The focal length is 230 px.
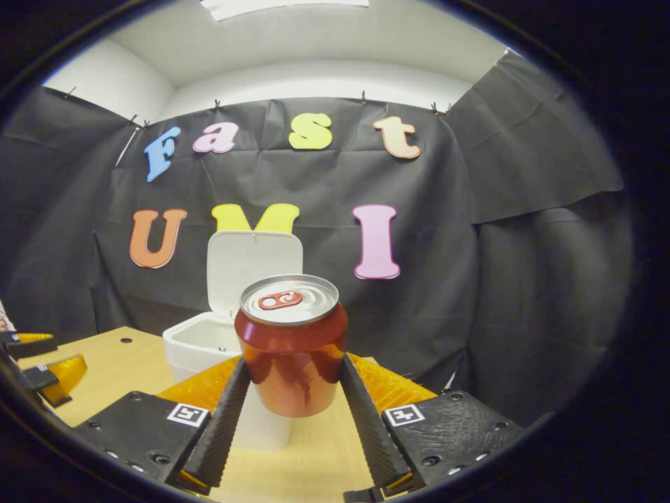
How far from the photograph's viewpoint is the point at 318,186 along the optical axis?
83.3cm

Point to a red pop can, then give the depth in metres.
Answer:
(292, 353), 0.088 metres

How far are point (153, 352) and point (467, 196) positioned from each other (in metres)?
1.413

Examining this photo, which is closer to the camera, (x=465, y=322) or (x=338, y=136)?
(x=465, y=322)

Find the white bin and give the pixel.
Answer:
(199,346)

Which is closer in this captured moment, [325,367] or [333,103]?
[325,367]

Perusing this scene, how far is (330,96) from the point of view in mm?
920

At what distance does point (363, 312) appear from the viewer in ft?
2.546

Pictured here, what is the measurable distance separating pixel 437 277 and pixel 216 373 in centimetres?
83.0

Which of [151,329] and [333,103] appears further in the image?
[333,103]

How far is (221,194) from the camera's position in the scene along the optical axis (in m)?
0.789

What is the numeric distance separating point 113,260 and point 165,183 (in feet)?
1.667

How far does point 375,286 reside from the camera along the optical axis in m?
0.779

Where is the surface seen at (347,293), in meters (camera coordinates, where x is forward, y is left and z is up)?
(0.774, -0.046, -0.165)

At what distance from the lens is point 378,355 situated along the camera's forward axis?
2.523ft

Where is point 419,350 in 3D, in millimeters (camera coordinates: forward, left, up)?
(755, -352, -430)

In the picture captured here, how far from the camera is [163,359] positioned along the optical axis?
0.509 meters

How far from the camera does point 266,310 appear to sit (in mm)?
96

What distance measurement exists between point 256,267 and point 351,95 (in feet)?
3.757
